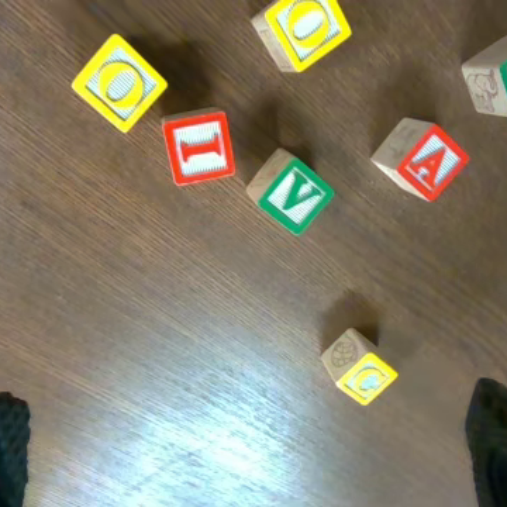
What is the remaining forward travel for the fingers to reach the yellow block near <371, 375>?
The fingertips would come level with the yellow block near <371, 375> after a forward move of 14.9 cm.

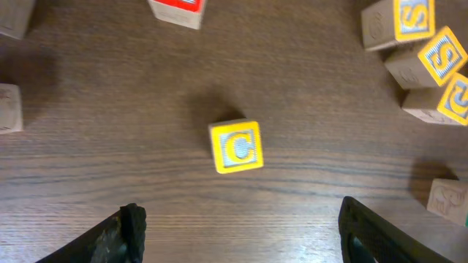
What is the remaining forward travel for the fingers to reach the yellow block near <452, 107>?
The fingertips would come level with the yellow block near <452, 107> after a forward move of 9.1 cm.

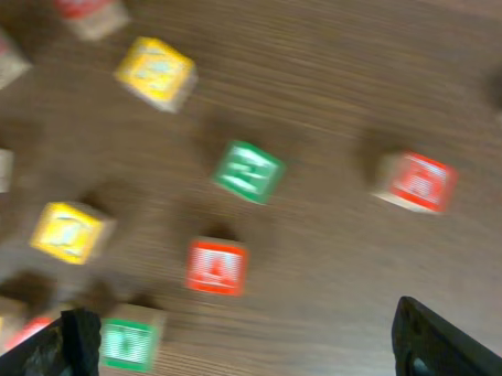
What is the remaining forward travel for the fingers to reach the yellow block near <68, 231>?
The fingertips would come level with the yellow block near <68, 231> after a forward move of 12.0 cm.

